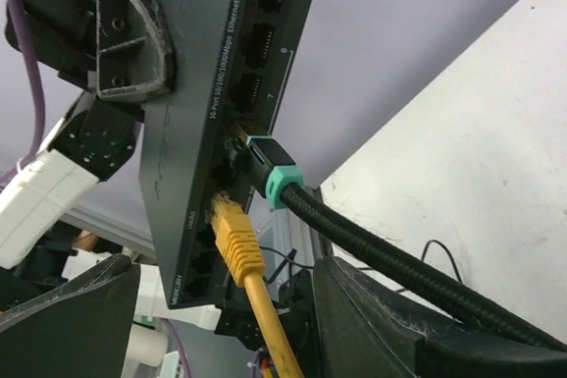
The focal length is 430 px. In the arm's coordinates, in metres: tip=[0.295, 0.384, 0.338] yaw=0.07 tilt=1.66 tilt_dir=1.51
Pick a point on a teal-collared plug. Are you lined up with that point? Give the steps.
Teal-collared plug: at (263, 159)
Going straight down, the gripper lands at: (224, 260)
Offset right in the image ≈ 0.043 m
Offset up in the image ≈ -0.004 m
Image right, in the arm's axes = (cos(yaw), sin(yaw)) = (cos(0.07), sin(0.07)) = (0.998, 0.070)
Image up, in the arm's axes = (-sin(yaw), cos(yaw)) = (-0.070, 0.998)
Move = offset right × image right + offset up × image up = 0.043 × (0.998, 0.070) + (-0.004) × (-0.070, 0.998) = (0.043, -0.001) m
Target = tip + move = (0.295, 0.384) + (0.043, -0.001) = (0.338, 0.383) m
Length of the move = √(0.043² + (-0.001)²) = 0.043 m
Lined up (within 0.02 m)? 0.043 ≥ 0.02, so no
